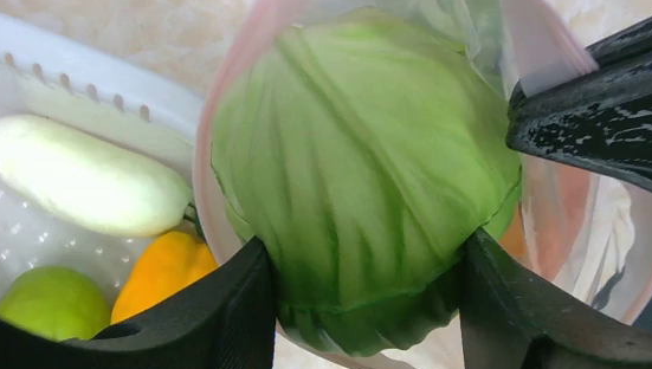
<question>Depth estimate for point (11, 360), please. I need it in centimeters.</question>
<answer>Close to 3.5cm.</answer>
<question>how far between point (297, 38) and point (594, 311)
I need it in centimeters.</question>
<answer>My estimate is 9.4cm.</answer>
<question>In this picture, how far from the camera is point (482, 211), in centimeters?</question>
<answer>Around 12.1cm.</answer>
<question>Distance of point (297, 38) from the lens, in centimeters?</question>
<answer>That's 13.1cm.</answer>
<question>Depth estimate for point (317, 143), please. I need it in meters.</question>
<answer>About 0.119m.</answer>
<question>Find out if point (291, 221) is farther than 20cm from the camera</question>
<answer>No.</answer>
